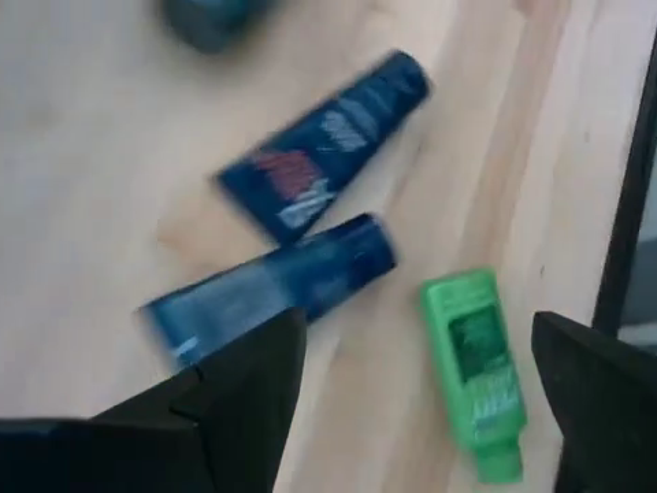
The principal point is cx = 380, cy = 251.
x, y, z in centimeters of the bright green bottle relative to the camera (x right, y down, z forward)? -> 4.3, 5.1, 19.8
